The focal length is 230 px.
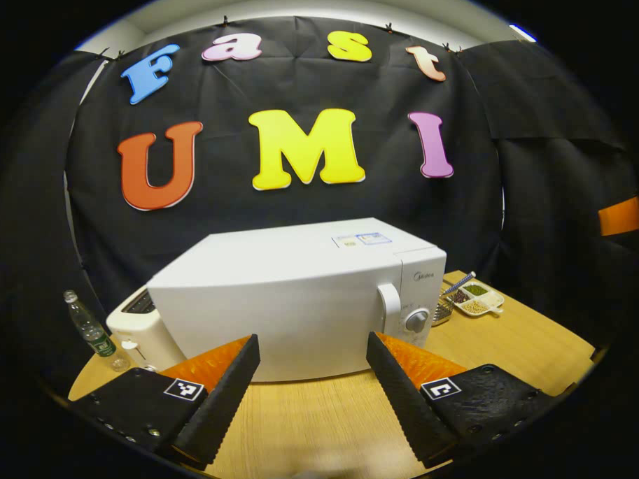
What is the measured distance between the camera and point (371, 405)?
254 millimetres

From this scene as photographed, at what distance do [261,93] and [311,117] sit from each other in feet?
0.67

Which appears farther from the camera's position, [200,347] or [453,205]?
[453,205]

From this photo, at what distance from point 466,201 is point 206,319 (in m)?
0.99

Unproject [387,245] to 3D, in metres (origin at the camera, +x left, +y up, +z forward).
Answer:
(-0.102, -0.011, 0.324)

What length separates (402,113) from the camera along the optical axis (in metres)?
0.68

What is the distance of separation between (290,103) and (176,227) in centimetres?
58.0

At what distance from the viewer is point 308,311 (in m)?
0.27

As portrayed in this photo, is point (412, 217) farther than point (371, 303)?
Yes

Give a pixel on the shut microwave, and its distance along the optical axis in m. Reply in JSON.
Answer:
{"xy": [299, 300], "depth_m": 0.261}

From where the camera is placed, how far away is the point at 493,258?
872mm

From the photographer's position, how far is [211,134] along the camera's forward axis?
0.57m

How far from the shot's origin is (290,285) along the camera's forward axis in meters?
0.25

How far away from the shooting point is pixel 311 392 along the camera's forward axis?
0.962ft

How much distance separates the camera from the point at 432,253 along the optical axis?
0.926 feet

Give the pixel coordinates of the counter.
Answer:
(320, 419)

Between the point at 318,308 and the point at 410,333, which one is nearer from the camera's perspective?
the point at 318,308

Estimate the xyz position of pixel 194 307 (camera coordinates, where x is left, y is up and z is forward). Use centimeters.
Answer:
(16.1, -9.9, 24.4)

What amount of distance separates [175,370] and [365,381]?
0.35 m
